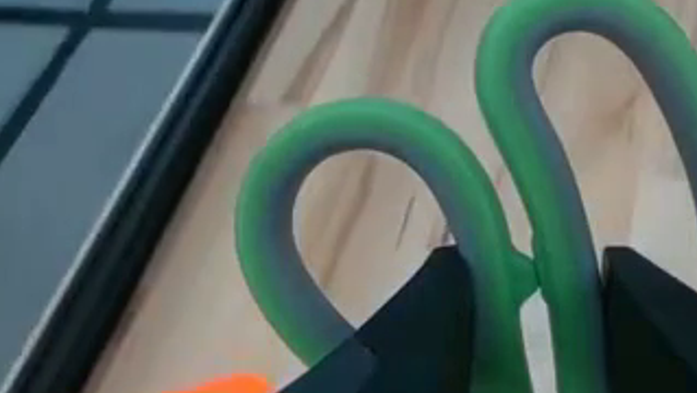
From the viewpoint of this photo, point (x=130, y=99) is 1.81 meters away.
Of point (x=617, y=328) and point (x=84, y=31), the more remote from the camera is point (x=84, y=31).
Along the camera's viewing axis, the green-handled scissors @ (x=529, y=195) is 0.10 meters out.
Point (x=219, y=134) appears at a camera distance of 0.40 meters.
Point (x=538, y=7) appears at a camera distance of 0.10 meters.
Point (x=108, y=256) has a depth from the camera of 0.36 meters.
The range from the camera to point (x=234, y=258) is 0.35 meters.
